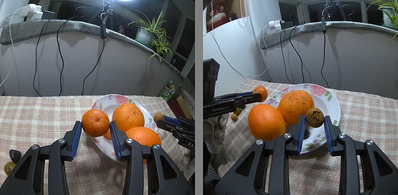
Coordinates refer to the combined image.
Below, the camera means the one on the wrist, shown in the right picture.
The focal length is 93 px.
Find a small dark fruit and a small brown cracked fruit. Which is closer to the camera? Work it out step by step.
Small dark fruit: at (306, 133), depth ≈ 16.1 cm
Small brown cracked fruit: at (314, 117), depth ≈ 11.1 cm
Depths: 11.1 < 16.1
Answer: small brown cracked fruit
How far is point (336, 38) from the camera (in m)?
0.311
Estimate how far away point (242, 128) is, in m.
0.197
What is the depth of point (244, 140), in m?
0.168
